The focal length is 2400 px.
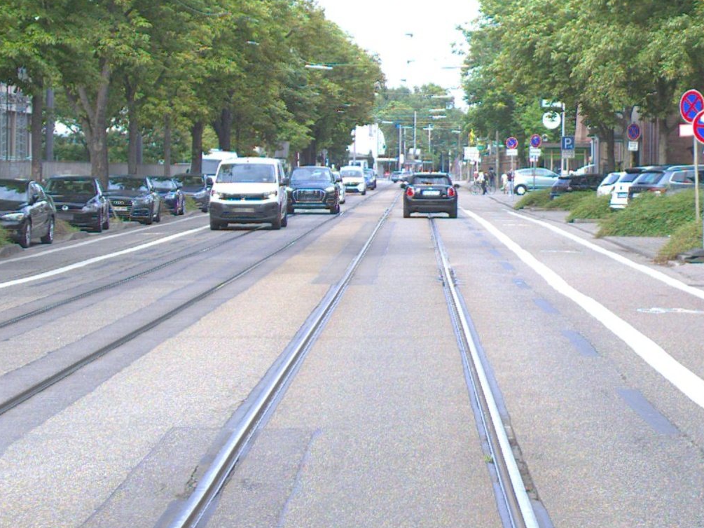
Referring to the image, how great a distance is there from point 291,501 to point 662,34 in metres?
59.8

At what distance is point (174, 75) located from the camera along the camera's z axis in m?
76.7

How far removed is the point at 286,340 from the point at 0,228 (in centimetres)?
2427

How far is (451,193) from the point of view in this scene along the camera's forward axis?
74.5 m

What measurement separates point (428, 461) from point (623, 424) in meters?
2.30

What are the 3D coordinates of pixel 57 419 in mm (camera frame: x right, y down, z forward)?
(-1764, 926, 14474)

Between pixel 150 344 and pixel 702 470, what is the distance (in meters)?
9.24

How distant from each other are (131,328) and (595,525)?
12728mm

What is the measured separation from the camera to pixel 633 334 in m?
22.4

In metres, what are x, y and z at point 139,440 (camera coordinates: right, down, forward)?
(-1.17, 0.97, 13.29)

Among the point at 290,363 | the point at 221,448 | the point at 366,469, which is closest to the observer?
the point at 366,469

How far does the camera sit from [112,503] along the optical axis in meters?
11.0

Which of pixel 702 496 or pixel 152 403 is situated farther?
pixel 152 403

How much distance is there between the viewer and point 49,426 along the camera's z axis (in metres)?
14.1

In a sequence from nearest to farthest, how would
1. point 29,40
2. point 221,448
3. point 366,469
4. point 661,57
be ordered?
point 366,469
point 221,448
point 29,40
point 661,57

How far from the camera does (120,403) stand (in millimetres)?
15445

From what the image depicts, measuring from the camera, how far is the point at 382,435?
13706 millimetres

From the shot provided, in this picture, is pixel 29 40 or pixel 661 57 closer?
pixel 29 40

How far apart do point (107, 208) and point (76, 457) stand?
49.1 meters

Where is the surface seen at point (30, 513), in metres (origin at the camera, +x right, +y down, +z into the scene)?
(-1.40, 1.08, 10.50)

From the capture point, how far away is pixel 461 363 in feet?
61.2

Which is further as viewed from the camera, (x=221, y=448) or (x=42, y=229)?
(x=42, y=229)

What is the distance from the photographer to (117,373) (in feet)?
58.3
